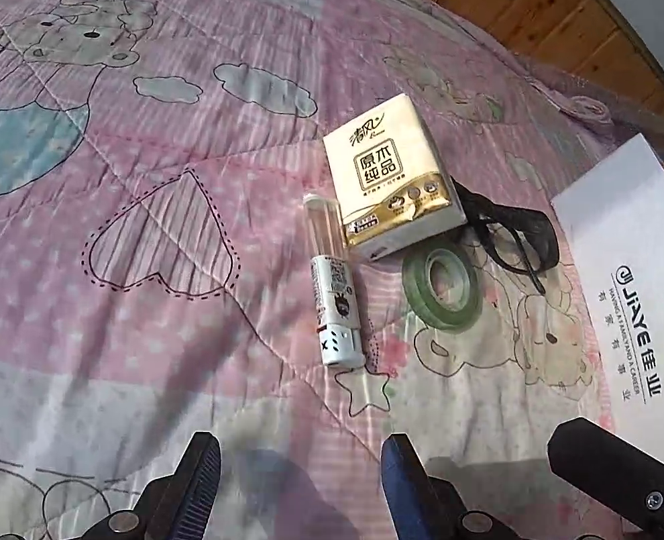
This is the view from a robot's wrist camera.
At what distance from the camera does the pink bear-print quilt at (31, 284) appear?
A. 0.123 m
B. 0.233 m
A
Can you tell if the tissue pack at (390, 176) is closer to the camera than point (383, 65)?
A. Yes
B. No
A
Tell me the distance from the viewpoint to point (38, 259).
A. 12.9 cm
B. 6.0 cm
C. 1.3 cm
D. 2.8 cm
A
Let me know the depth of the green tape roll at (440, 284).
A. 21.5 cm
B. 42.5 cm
A
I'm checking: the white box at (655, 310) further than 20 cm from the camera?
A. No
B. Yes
B
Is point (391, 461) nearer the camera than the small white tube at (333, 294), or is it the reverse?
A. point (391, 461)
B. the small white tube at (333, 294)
A
